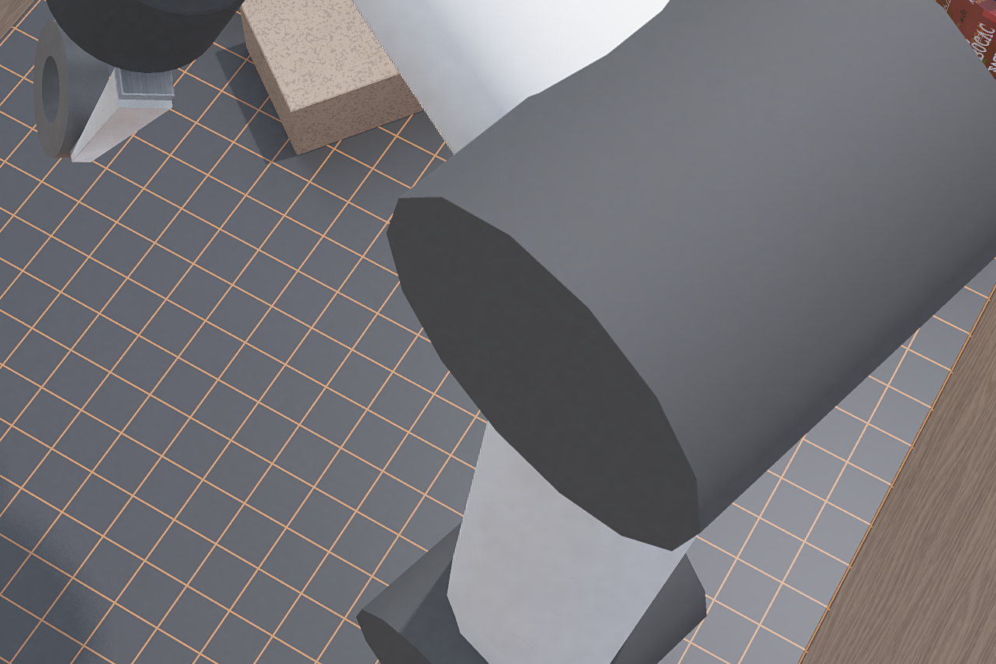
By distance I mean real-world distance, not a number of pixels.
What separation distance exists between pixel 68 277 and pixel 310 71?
0.194m

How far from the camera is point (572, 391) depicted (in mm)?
425

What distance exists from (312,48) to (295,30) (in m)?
0.018

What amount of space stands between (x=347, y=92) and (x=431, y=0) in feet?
2.078

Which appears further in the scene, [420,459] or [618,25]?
[420,459]

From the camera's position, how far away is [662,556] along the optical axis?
595 mm

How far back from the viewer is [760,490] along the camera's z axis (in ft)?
3.404

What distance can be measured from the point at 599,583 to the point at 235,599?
0.433 meters

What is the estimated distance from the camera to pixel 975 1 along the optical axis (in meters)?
1.045

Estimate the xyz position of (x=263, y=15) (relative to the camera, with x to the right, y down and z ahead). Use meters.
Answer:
(-0.147, -0.198, 1.123)

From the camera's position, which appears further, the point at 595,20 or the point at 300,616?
the point at 300,616

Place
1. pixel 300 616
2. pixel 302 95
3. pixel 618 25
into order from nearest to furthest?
pixel 618 25 → pixel 300 616 → pixel 302 95

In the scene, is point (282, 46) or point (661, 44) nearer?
point (661, 44)

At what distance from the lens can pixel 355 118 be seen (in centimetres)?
112.8

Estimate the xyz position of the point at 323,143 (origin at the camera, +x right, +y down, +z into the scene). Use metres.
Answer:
(-0.111, -0.120, 1.136)

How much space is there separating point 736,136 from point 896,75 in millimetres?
44

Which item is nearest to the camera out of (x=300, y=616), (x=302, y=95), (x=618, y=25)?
(x=618, y=25)

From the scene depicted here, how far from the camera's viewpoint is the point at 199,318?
3.547ft

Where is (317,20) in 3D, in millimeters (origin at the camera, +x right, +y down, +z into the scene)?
(-113, -195, 1122)

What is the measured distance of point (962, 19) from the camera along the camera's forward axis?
41.87 inches

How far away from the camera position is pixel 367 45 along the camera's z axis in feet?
3.657

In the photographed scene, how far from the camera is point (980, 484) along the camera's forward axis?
72.39 inches

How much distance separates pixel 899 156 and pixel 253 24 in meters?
0.761
